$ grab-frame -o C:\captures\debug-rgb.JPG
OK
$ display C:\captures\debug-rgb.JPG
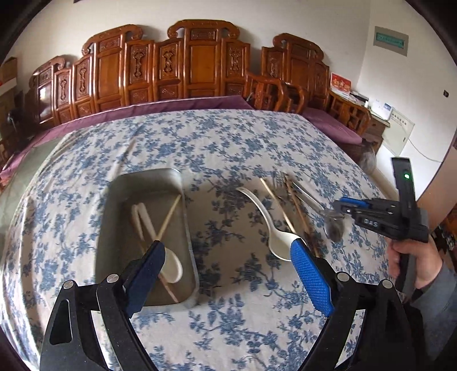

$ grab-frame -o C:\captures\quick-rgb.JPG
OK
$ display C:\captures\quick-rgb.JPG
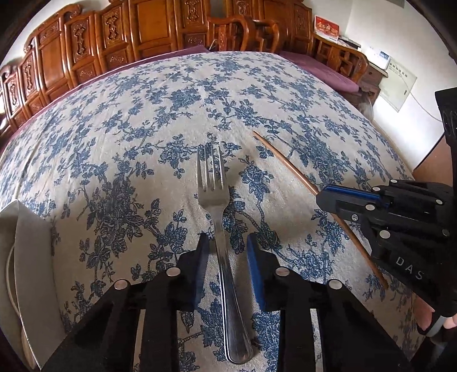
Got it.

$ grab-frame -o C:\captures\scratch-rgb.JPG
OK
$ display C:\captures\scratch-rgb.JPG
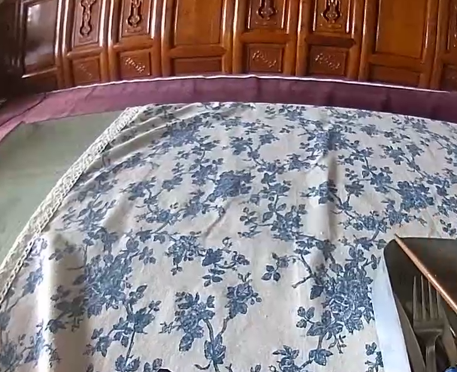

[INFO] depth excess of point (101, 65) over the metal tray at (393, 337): 114.7 cm
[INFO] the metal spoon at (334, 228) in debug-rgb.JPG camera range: 28.4 cm
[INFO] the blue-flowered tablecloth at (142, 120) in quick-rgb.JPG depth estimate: 20.8 cm
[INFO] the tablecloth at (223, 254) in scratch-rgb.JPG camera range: 35.4 cm
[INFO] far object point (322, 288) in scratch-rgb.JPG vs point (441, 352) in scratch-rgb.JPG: point (322, 288) in scratch-rgb.JPG
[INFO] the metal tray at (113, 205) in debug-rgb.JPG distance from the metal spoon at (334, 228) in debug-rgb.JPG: 38.6 cm
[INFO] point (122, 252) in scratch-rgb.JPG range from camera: 37.0 cm
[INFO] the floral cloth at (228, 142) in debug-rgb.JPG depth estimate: 45.4 cm
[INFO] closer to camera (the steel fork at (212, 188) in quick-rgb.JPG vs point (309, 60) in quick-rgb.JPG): the steel fork at (212, 188) in quick-rgb.JPG
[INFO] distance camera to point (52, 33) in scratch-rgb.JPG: 135.3 cm
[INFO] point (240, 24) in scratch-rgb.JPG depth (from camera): 123.0 cm
